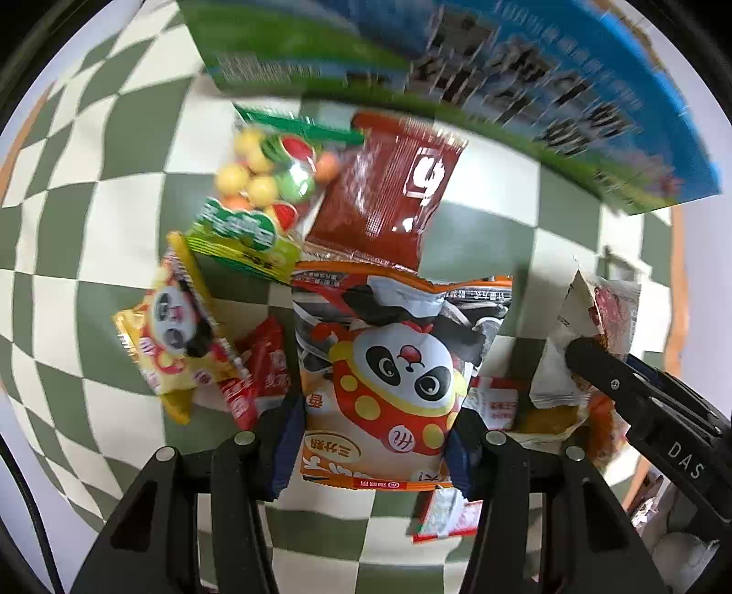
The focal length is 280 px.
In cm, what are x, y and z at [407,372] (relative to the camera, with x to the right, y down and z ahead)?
(1.1, 1.9, 8.3)

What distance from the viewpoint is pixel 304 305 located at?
0.086 m

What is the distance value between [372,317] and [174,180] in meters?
0.175

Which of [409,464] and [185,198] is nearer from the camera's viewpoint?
[409,464]

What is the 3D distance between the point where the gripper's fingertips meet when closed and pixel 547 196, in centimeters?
19.1

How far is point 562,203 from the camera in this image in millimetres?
178

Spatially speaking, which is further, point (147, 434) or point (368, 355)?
point (147, 434)

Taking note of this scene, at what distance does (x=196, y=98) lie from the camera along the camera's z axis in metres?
0.136

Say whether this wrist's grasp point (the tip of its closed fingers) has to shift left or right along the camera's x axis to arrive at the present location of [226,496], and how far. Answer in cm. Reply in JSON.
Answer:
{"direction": "left", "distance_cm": 3.3}

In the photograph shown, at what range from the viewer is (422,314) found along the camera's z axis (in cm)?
8.1

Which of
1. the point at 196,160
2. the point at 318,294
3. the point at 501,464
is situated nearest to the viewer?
the point at 501,464

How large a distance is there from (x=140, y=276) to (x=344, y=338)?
0.170 meters

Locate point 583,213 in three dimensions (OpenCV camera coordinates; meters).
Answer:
(0.182, -0.083, 0.181)

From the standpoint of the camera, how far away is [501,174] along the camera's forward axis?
0.172 m

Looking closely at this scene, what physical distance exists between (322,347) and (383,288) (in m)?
0.027

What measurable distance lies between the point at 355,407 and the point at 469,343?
0.041 m

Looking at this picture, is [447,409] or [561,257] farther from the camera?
[561,257]

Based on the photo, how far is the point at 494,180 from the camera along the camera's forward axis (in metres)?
0.172

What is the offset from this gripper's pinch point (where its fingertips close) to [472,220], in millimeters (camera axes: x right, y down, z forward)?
(68, -95, 42)

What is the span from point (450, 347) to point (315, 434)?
55mm

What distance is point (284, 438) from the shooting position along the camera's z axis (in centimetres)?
7.5

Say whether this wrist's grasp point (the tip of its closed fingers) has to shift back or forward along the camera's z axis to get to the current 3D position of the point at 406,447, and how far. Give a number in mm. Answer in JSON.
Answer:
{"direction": "back", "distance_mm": 45}

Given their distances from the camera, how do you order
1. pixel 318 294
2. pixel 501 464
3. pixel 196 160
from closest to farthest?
pixel 501 464
pixel 318 294
pixel 196 160

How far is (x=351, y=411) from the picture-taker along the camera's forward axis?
87mm

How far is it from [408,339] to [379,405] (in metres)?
0.023

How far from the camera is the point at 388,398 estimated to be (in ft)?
0.278

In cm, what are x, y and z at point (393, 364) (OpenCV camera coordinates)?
(0.7, 1.7, 8.4)
